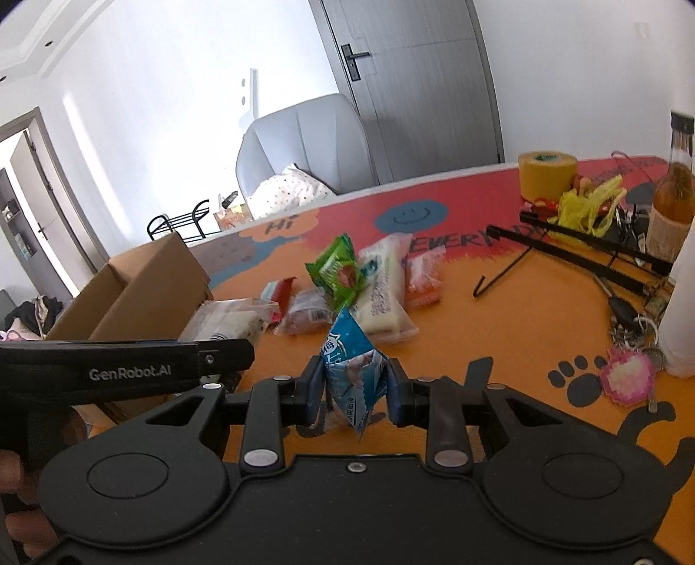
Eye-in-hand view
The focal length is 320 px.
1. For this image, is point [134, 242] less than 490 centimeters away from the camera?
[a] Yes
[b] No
a
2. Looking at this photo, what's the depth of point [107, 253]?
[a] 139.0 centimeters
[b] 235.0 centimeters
b
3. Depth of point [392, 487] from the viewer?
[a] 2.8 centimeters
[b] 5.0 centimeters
b
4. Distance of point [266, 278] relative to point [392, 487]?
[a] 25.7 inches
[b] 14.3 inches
b
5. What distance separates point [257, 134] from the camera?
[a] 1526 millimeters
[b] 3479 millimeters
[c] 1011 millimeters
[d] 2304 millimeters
c
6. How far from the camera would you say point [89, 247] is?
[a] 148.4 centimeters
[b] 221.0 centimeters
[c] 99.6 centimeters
b
